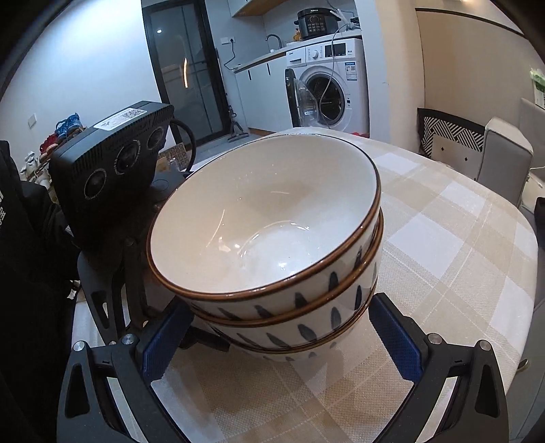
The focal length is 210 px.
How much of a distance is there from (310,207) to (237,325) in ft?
0.288

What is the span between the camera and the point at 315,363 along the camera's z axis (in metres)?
0.124

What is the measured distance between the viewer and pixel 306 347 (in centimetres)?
8.4

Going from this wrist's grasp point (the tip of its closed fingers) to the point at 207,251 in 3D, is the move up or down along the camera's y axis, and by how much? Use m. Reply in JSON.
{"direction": "up", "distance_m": 0.027}

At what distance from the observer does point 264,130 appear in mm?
2101

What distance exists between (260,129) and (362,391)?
2.461 meters

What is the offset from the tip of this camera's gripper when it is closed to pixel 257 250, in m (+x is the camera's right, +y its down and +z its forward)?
(-0.016, -0.027, 0.001)

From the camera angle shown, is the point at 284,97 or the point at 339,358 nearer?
the point at 339,358

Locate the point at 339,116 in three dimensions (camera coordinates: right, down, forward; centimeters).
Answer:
(33.8, -70.2, 105.0)

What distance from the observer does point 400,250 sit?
0.604 ft

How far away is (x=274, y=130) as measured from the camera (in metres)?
1.945

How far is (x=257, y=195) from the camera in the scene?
0.459ft

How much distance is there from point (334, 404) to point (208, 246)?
131 mm

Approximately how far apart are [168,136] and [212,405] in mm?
1889

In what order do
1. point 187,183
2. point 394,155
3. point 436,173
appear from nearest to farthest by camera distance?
point 187,183 < point 436,173 < point 394,155

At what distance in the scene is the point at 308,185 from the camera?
130mm

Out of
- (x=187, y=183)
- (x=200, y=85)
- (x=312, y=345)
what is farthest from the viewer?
(x=200, y=85)

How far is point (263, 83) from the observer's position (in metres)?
1.614

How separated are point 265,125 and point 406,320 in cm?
231.1

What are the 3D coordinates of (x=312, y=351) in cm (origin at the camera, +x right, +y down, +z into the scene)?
(1.4, 5.5, 8.8)

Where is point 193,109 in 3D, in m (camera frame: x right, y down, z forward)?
(-1.031, -1.478, 1.956)

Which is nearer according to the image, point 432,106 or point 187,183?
point 187,183

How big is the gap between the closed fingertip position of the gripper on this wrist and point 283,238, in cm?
3.5

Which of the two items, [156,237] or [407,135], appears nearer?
[156,237]

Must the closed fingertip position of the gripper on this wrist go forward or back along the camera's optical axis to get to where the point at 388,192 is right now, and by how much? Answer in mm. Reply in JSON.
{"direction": "forward", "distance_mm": 130}

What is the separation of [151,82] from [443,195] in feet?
6.343

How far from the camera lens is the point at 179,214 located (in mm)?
110
